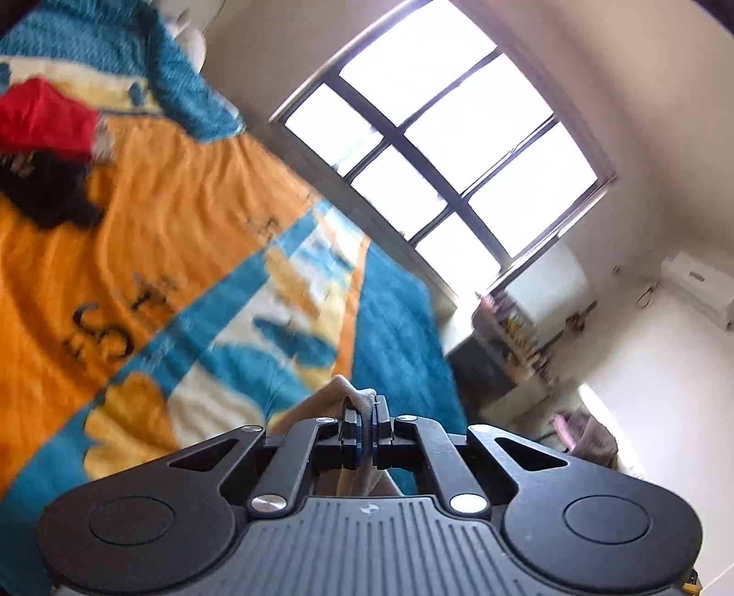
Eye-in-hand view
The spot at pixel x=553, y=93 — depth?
180 cm
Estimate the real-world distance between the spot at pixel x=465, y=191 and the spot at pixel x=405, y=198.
44 cm
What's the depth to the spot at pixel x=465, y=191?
223 cm
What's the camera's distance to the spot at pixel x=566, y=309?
249 cm
